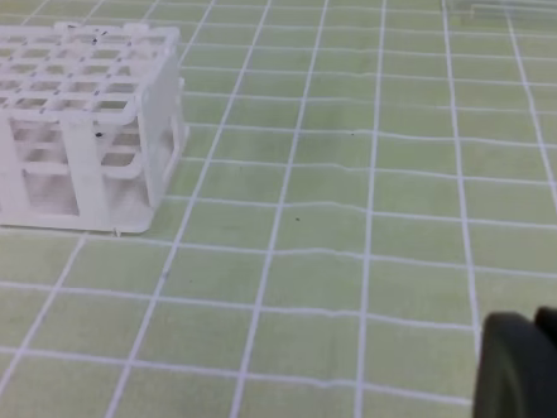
Query: Tell me the distance between the camera and point (408, 193). Answer in mm. Roughly is fine.
Result: 413
Query: As seen in the photo, which lies farther from the camera: point (282, 96) or point (67, 138)?
Result: point (282, 96)
Query: Who is nearer to the camera, point (523, 47) or point (43, 89)?
Result: point (43, 89)
Query: Now determine: point (73, 369) or point (303, 212), which is farther from the camera?
Result: point (303, 212)
Query: How long would a straight line from point (43, 89) to point (523, 47) be, in mm? Roughly is fine.
Result: 351
